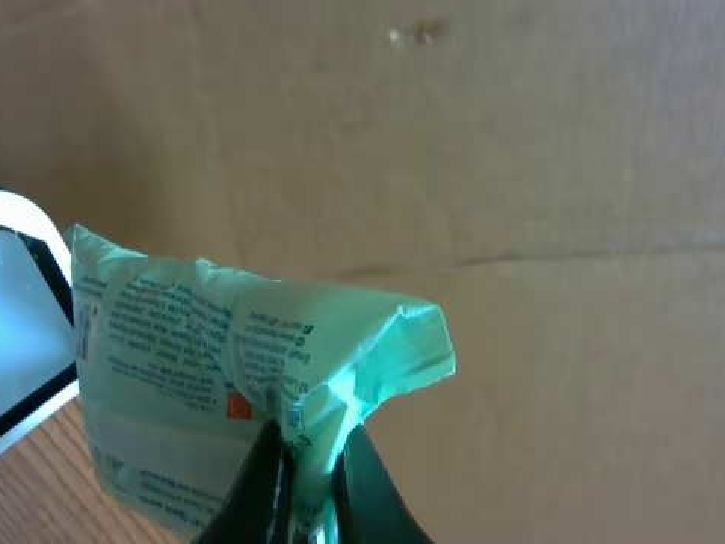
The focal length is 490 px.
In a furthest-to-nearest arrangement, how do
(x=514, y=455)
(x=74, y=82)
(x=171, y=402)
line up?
(x=514, y=455) → (x=74, y=82) → (x=171, y=402)

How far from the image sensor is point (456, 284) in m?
0.23

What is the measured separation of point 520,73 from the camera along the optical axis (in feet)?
0.59

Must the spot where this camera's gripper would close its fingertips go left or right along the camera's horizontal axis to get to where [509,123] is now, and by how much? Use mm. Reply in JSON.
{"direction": "right", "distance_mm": 64}

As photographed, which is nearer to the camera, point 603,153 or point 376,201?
point 603,153

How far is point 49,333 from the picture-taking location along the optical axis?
0.17m

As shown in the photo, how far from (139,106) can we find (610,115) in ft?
0.63

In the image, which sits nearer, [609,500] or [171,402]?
[171,402]

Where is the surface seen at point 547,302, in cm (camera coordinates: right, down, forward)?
(8.0, 1.4, 22.3)

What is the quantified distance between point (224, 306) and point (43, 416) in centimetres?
12.9

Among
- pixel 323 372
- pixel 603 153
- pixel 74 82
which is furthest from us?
pixel 74 82

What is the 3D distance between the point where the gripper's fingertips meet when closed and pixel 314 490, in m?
0.01

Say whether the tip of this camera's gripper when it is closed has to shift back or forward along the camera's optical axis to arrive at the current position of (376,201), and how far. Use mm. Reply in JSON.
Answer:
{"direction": "forward", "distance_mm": 120}

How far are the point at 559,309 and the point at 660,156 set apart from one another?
72 mm

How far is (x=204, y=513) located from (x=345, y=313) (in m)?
0.06

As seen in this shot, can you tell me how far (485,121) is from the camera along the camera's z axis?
19.0cm

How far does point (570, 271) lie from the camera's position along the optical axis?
0.702ft

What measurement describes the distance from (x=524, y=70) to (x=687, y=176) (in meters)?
0.07

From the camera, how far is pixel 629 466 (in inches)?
10.29

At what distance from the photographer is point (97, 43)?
0.20 meters

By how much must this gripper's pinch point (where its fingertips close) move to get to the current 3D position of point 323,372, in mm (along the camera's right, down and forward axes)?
(3, -18, -12)

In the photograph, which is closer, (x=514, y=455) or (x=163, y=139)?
(x=163, y=139)

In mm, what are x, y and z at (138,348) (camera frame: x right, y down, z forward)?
(-50, 17, 105)

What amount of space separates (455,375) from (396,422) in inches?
1.93

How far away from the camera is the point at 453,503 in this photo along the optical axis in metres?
0.30

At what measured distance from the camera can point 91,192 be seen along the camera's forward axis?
0.785 feet

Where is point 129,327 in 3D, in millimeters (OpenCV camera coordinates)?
(-53, 13, 106)
